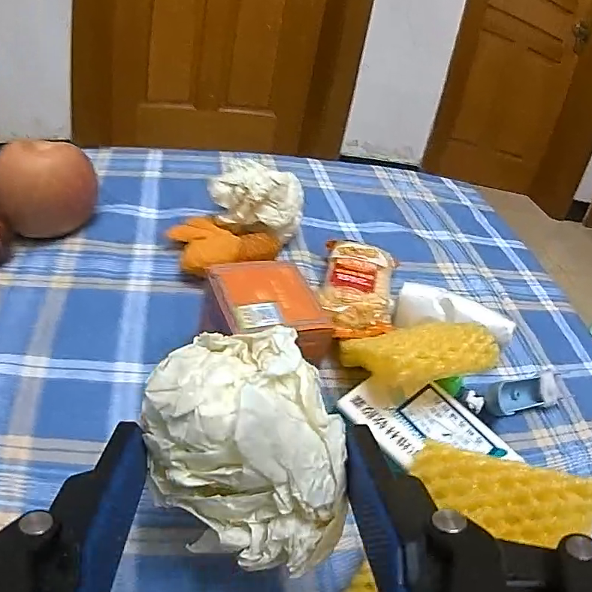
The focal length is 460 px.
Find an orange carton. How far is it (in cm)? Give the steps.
Position in the image: (248, 297)
Opposite edges: (206, 284), (331, 321)
Size in pixels = sqrt((331 - 206)^2 + (321 - 284)^2) = 130 px
True size ≈ 5.4 cm
Depth = focal length * true size / size in pixels = 460 * 5.4 / 130 = 19.1 cm
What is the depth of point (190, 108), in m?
1.658
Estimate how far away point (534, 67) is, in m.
1.606
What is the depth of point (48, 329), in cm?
22.8
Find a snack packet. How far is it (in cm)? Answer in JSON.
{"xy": [357, 284], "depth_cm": 24.8}
